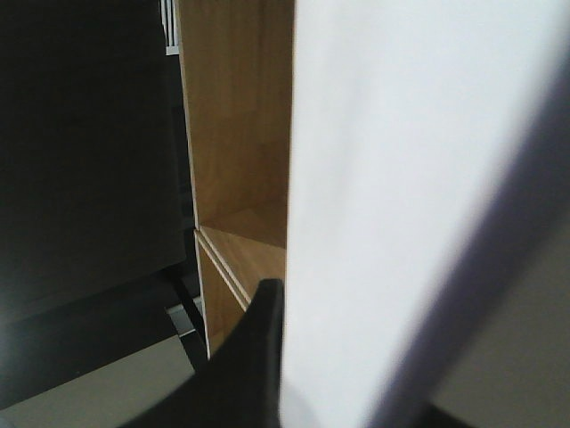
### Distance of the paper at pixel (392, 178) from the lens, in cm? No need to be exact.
6 cm

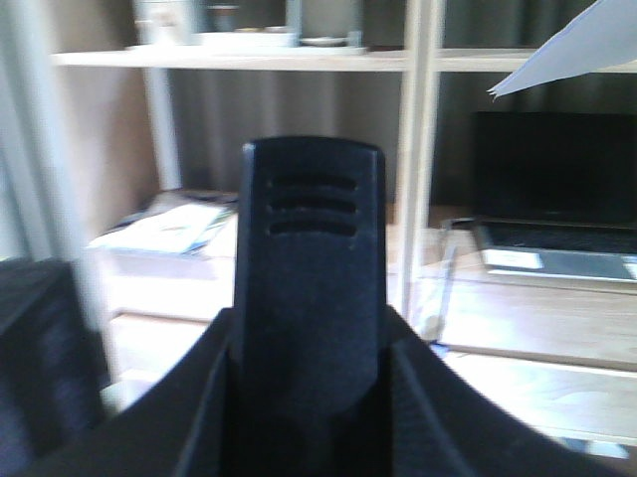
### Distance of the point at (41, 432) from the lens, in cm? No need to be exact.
107 cm

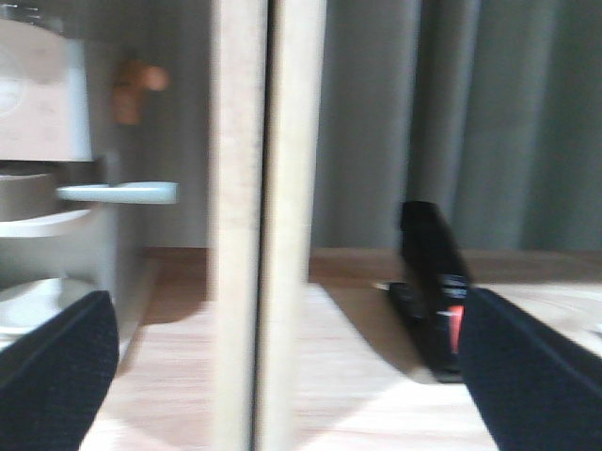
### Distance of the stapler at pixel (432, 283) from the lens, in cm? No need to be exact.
33 cm

